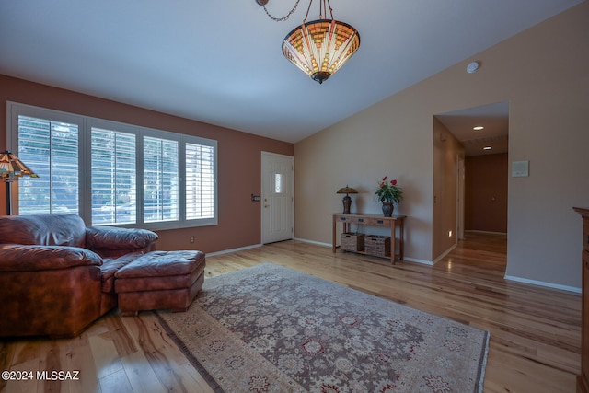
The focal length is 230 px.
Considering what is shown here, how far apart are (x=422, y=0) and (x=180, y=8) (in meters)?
2.33

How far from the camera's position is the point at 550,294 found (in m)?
2.69

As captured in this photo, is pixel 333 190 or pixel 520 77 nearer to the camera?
pixel 520 77

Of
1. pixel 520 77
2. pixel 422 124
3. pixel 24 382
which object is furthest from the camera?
pixel 422 124

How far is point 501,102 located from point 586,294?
294 centimetres

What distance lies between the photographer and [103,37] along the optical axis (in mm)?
2262

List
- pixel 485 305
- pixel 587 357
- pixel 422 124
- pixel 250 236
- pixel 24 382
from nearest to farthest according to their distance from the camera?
pixel 587 357
pixel 24 382
pixel 485 305
pixel 422 124
pixel 250 236

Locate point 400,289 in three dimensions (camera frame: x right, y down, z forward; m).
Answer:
(1.28, 1.12, 2.83)

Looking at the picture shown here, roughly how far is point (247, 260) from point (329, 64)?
3.29m

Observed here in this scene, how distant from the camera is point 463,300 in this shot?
254 centimetres

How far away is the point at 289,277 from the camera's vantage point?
3195mm

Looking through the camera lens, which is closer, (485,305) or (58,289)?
(58,289)

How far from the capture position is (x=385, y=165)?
430 centimetres

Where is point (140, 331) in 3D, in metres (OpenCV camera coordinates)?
(-1.29, 1.13, 1.96)

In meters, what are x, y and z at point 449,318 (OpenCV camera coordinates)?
(1.42, 1.12, 2.16)

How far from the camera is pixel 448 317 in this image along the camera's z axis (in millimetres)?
2193

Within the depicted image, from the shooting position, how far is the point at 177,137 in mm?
3891

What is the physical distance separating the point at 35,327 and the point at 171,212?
215cm

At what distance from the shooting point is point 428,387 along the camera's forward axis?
1.39 metres

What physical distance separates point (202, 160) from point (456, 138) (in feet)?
17.1

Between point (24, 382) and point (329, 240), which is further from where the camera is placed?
point (329, 240)

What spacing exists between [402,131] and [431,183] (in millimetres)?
1022

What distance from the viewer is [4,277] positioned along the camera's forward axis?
1.74m
